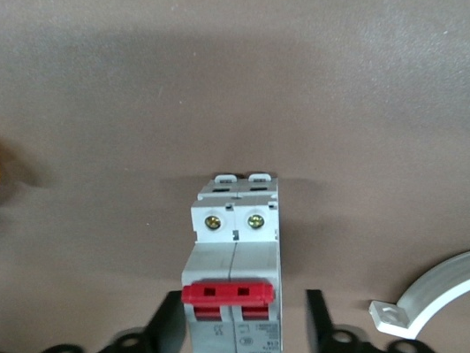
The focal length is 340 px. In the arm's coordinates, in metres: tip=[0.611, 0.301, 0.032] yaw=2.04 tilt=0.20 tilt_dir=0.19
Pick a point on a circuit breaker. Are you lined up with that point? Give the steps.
Circuit breaker: pixel (233, 278)
Going straight down, the gripper lands at: (244, 305)
Offset right in the image ≈ 0.001 m
Offset up in the image ≈ 0.038 m
Image right, in the arm's axes = (cos(yaw), sin(yaw)) = (cos(2.04), sin(2.04)) = (-0.452, 0.892)
Image up, in the arm's axes = (-sin(yaw), cos(yaw)) = (-0.892, -0.452)
Move = offset right * image right + offset up * image up = 0.001 * (-0.452, 0.892) + 0.038 * (-0.892, -0.452) = (-0.034, -0.016) m
Target = tip + move = (0.611, 0.301) + (-0.034, -0.016) = (0.577, 0.285) m
Distance to move = sqrt((-0.034)^2 + (-0.016)^2) = 0.038 m
Lined up (within 0.02 m)? 0.038 >= 0.02, so no
